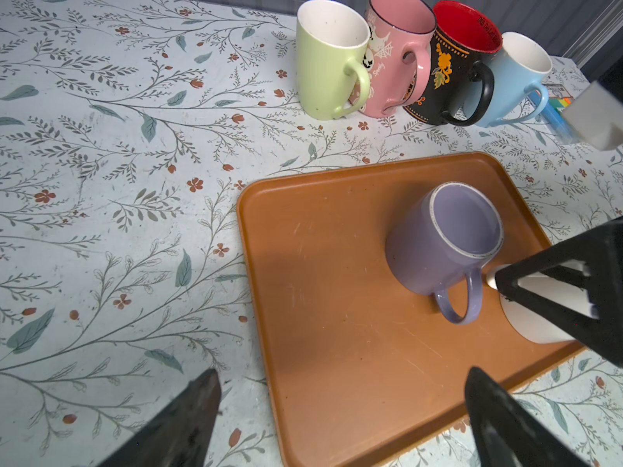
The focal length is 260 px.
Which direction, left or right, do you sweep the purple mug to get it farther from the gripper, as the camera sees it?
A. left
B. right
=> B. right
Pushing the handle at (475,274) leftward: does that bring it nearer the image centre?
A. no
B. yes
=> B. yes
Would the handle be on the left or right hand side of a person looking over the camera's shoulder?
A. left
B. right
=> B. right
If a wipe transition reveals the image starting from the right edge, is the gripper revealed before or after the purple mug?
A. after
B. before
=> A. after
